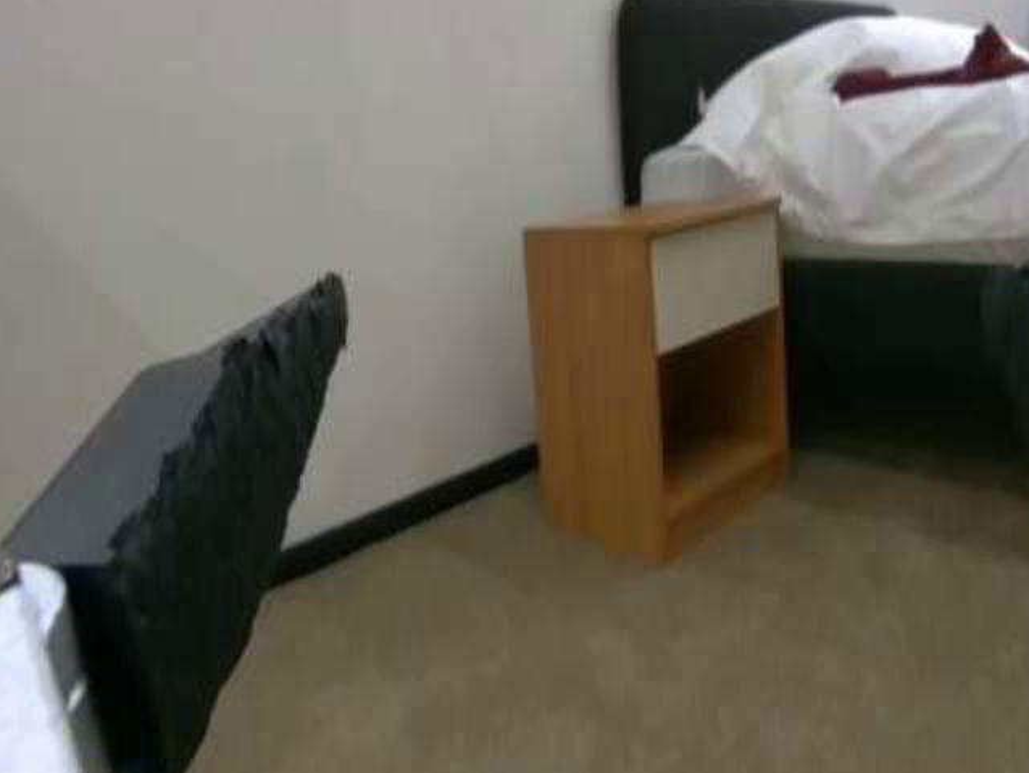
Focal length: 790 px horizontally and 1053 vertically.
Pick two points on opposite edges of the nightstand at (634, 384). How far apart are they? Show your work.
True span ≈ 49.3 cm
Opposite edges: (536, 391), (783, 374)
Span in pixels = sqrt((783 - 536)^2 + (391 - 374)^2) = 248 px
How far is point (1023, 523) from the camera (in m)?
1.359
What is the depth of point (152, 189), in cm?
127.3
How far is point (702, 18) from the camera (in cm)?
206.3
